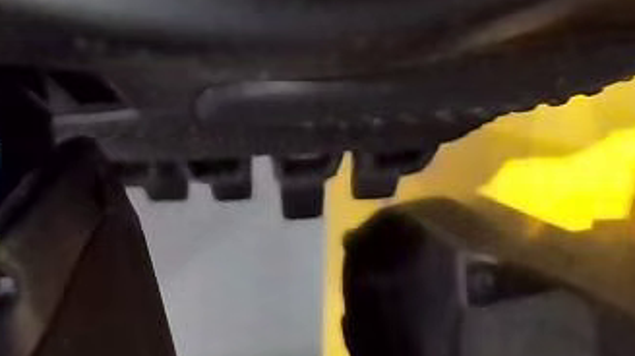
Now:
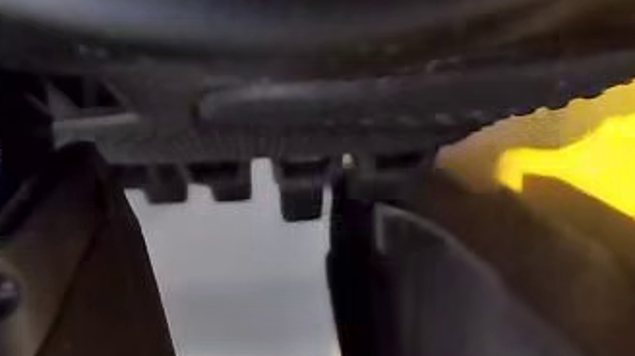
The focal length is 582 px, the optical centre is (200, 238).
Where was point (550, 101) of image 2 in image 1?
on the gripper
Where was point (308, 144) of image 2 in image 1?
on the gripper
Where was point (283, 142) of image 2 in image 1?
on the gripper
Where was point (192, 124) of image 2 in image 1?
on the gripper
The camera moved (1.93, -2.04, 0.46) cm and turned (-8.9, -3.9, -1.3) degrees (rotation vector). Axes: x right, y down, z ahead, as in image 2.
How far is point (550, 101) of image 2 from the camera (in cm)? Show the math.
Same point in image 1: it moves with the camera, so can't triangulate
Estimated depth ≈ 6.1 cm
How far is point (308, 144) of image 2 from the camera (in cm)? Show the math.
Same point in image 1: it moves with the camera, so can't triangulate
Estimated depth ≈ 8.2 cm
